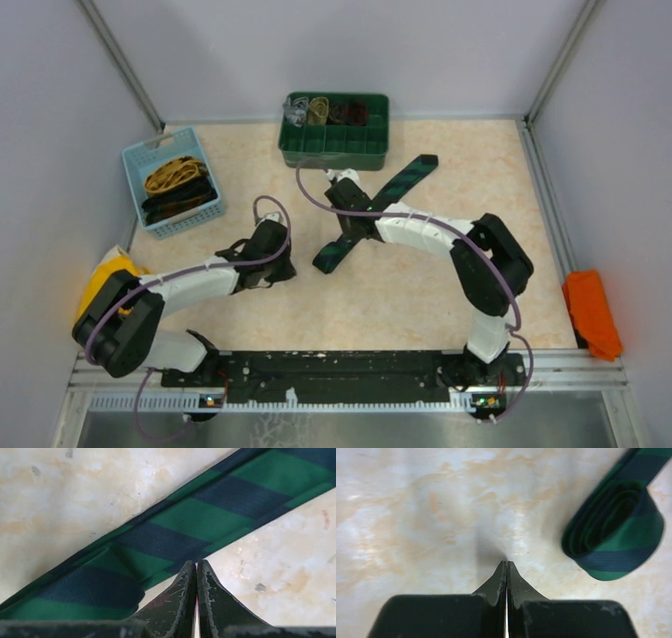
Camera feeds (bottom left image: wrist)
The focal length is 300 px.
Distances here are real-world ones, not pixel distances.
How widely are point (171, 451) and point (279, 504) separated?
0.245ft

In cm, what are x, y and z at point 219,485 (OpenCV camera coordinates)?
(3.1, -3.4, 17.3)

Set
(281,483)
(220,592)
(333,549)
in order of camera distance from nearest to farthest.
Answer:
(220,592), (281,483), (333,549)

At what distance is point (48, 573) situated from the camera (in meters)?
0.210

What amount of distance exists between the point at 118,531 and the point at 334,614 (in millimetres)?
167

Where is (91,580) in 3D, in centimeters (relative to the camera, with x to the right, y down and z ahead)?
(-4.1, 2.0, 16.6)

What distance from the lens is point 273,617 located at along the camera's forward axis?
211mm

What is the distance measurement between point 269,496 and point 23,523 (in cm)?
15.8

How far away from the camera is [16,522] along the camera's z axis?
0.664 feet

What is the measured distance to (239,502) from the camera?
17.3cm

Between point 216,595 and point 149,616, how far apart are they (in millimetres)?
26

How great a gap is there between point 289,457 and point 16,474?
169 mm

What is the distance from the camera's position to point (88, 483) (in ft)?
0.629

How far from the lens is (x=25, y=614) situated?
0.161 meters

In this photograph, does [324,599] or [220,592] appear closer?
[220,592]

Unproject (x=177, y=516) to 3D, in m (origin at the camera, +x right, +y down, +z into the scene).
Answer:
(0.006, -0.016, 0.179)

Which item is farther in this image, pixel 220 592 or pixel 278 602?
pixel 278 602

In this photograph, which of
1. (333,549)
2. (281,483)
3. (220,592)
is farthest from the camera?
(333,549)

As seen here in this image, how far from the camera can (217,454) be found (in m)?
0.181

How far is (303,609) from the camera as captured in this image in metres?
0.208

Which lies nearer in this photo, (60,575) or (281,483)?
(281,483)

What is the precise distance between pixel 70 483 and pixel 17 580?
0.077 m

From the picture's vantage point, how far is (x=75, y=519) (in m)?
0.199
